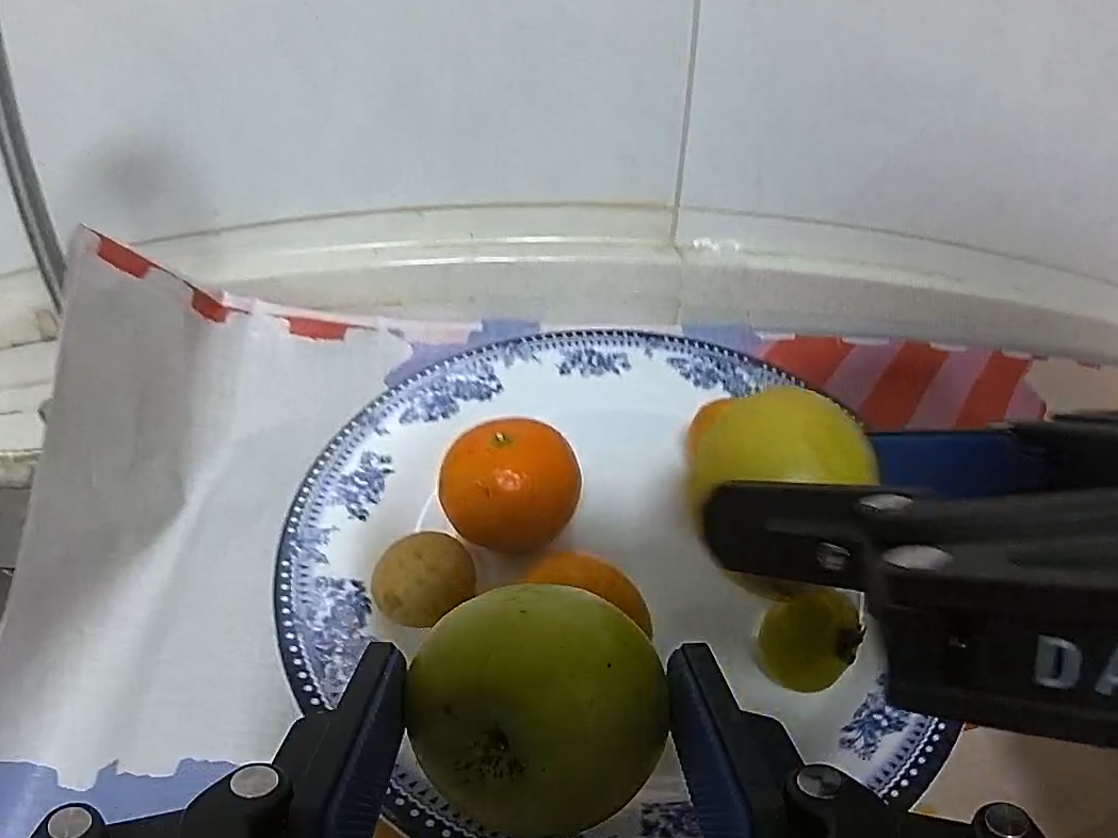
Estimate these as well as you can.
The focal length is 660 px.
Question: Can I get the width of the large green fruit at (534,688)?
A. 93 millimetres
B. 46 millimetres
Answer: B

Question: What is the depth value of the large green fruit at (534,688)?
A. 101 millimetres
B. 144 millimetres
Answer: A

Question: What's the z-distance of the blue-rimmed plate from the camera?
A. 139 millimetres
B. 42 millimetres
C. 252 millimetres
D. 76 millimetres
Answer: C

